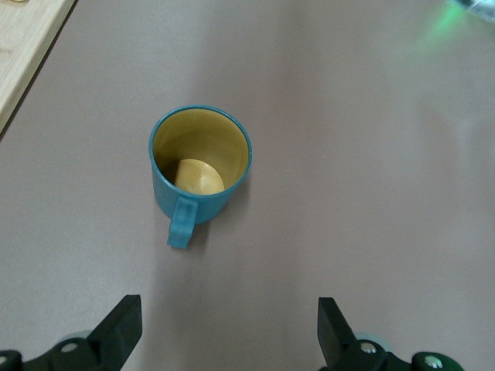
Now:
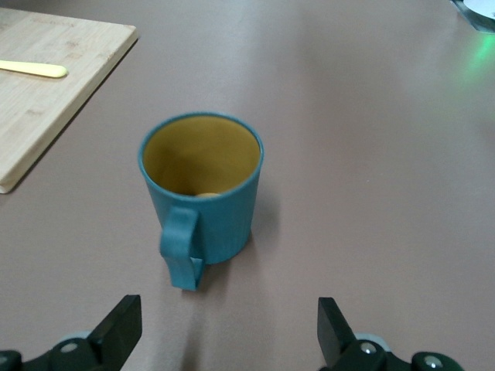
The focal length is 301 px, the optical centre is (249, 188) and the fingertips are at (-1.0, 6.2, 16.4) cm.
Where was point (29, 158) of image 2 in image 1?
[9, 108]
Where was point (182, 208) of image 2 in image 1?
[186, 199]
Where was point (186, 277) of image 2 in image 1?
[181, 243]
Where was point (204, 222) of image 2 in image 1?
[201, 206]
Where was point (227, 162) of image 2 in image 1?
[216, 144]
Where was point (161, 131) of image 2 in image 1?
[167, 119]
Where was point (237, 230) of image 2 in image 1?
[221, 206]
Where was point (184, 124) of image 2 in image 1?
[185, 114]
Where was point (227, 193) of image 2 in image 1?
[224, 192]
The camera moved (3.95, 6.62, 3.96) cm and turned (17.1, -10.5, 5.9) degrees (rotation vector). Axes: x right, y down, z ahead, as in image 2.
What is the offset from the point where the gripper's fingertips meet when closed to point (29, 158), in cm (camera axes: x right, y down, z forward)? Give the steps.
In image 1: (9, 108)
Lens distortion: small
Without the rotation = (9, 108) rotated by (-17.1, 10.5, -5.9) degrees = (91, 222)
Parallax in y = 222 - 158 = 64 px
Pixels from centre = 222 - 188 = 34 px
Depth = (focal length · move down - pixels from centre · move ahead) / parallax = (301 · 6.62 - 34 · 3.96) / 64 = (1992.62 - 134.64) / 64 = 1857.98 / 64 = 29.0 cm
Right of the camera ≈ -21.5 cm
Down from the camera ≈ -2.9 cm
Offset = (right, down, depth) - fingertips = (-21.5, -2.9, 29.0) - (-1.0, 6.2, 16.4) = (-20.5, -9.1, 12.6) cm
If I closed now, would that point be between the fingertips? no
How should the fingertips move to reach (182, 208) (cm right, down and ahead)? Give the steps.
In image 1: (186, 199)
Lens distortion: small
Without the rotation = (186, 199) rotated by (-17.1, 10.5, -5.9) degrees = (247, 296)
Parallax in y = 296 - 208 = 88 px
Pixels from centre = 296 - 188 = 108 px
Depth = (focal length · move down - pixels from centre · move ahead) / parallax = (301 · 6.62 - 108 · 3.96) / 88 = (1992.62 - 427.68) / 88 = 1564.94 / 88 = 17.8 cm
Right of the camera = (x - centre x) · depth / focal length = (182 - 249) · 17.8 / 301 = -4.0 cm
Down from the camera = (y - centre y) · depth / focal length = (208 - 188) · 17.8 / 301 = 1.2 cm
Offset = (right, down, depth) - fingertips = (-4.0, 1.2, 17.8) - (-1.0, 6.2, 16.4) = (-3.0, -5.0, 1.4) cm
If I closed now, would that point be between the fingertips? no
